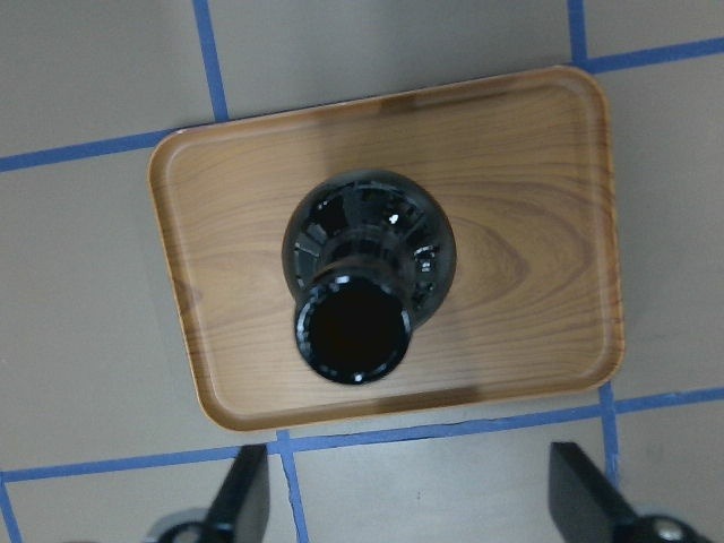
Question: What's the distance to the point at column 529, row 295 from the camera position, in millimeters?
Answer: 370 mm

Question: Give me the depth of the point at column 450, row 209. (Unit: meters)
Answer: 0.362 m

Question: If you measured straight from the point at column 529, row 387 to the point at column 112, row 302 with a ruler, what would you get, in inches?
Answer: 12.4 in

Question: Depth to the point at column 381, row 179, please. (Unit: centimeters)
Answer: 21.0 cm

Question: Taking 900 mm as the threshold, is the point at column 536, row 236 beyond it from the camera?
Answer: no

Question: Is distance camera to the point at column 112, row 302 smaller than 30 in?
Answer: yes

